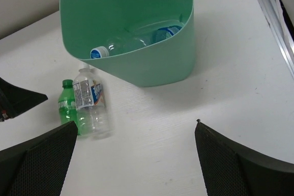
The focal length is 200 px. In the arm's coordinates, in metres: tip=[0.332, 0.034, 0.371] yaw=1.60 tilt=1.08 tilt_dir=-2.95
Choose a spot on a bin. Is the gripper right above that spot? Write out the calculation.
Bin: at (148, 70)
Going straight down, the gripper lands at: (185, 133)
Gap right in the picture ≈ -0.046 m
Gap up in the picture ≈ 0.112 m
Picture right, in the arm's axes = (cos(yaw), sin(yaw)) = (cos(1.60), sin(1.60)) = (-0.029, 1.000)
Picture up, in the arm's axes = (-sin(yaw), cos(yaw)) = (-1.000, -0.029)
Move = gap right * picture right + gap up * picture up = -0.046 * (-0.029, 1.000) + 0.112 * (-1.000, -0.029) = (-0.111, -0.049) m
New position = tip + move = (0.332, 0.034) + (-0.111, -0.049) = (0.221, -0.015) m
Length of the move = sqrt((-0.111)^2 + (-0.049)^2) = 0.121 m
Lined up (within 0.02 m)? 0.121 >= 0.02, so no
